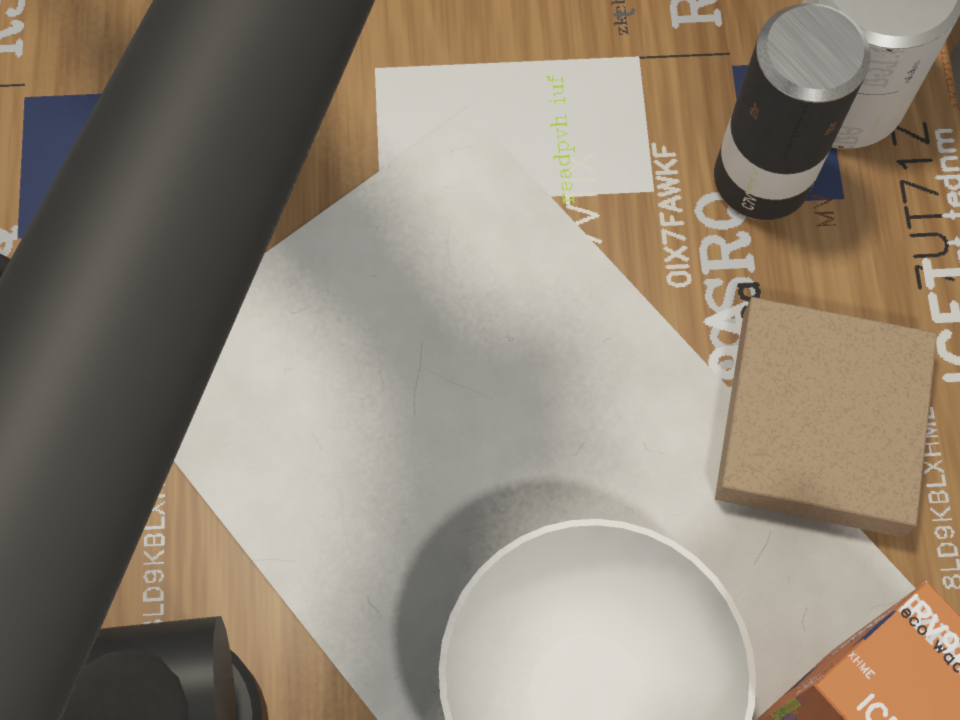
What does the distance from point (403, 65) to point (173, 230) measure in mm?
539

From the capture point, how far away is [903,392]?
760 mm

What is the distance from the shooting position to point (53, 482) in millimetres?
297

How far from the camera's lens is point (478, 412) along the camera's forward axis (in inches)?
30.68

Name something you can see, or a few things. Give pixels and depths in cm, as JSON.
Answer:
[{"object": "box", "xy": [828, 417], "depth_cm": 75.5}]

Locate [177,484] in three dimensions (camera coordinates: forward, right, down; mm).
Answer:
(765, -152, 63)

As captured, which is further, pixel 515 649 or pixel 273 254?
pixel 273 254

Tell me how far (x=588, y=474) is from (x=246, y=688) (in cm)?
20.0

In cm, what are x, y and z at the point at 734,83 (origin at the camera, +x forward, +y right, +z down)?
(85.1, 14.2, -15.5)

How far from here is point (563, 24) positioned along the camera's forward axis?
86.3 centimetres

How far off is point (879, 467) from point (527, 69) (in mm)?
294

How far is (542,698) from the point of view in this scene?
28.56 inches

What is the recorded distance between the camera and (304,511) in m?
0.76

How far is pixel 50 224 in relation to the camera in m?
0.33

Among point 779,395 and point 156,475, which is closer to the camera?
point 156,475

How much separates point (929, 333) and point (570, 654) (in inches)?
9.61

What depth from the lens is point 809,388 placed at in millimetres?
760

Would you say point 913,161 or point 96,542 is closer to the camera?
point 96,542
